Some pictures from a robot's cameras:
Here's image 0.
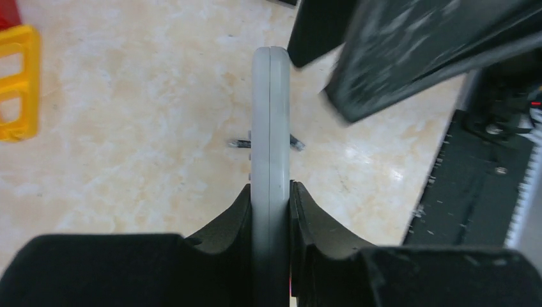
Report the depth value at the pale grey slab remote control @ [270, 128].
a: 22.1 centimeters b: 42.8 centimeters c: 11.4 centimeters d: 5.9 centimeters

c

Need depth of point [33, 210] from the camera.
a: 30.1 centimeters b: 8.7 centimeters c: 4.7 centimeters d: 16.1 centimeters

a

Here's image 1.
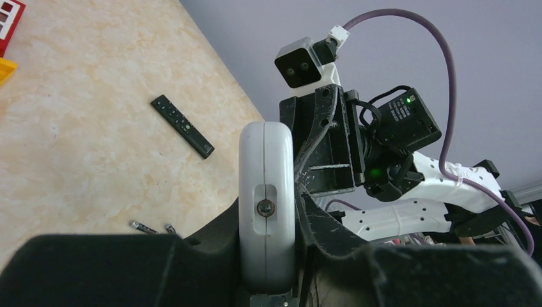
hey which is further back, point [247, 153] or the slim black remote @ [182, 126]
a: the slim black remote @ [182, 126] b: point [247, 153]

a

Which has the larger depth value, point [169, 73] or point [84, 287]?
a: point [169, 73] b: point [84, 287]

a

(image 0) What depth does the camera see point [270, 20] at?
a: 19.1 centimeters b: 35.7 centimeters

b

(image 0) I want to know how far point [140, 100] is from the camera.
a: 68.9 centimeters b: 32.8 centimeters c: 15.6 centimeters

b

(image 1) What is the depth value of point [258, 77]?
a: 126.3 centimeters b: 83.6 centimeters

b

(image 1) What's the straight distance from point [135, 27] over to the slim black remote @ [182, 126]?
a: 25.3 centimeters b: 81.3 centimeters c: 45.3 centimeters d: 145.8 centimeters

a

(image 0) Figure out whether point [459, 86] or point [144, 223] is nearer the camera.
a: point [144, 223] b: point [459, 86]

a

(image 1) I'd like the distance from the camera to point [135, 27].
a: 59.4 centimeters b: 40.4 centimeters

a

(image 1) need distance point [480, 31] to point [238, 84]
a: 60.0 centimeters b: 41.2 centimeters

a

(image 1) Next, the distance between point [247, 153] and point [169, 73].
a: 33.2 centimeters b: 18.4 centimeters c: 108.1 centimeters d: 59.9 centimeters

d

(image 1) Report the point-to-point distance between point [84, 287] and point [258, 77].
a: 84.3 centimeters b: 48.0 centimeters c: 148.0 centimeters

a

